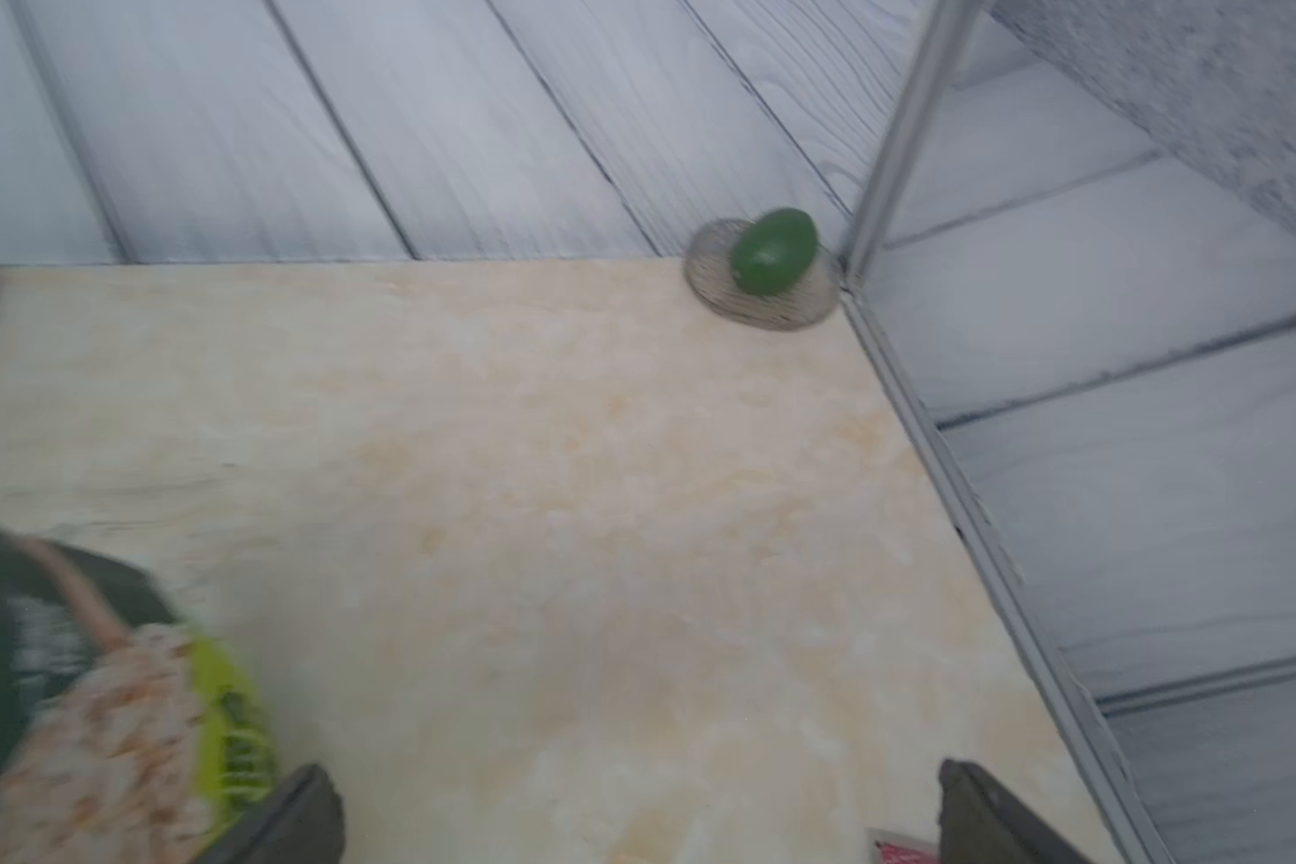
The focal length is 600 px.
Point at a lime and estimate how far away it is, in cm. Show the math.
Location: (773, 253)
Endpoints: (749, 226), (801, 278)
Apparent size = sqrt((801 - 749)^2 + (278 - 226)^2) = 74 px
Physical size: about 6.1 cm
Distance from the camera = focal length * physical size / apparent size = 600 * 6.1 / 74 = 49.5 cm
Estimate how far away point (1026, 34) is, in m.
0.443
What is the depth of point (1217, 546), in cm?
32.7
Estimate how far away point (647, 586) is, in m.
0.357
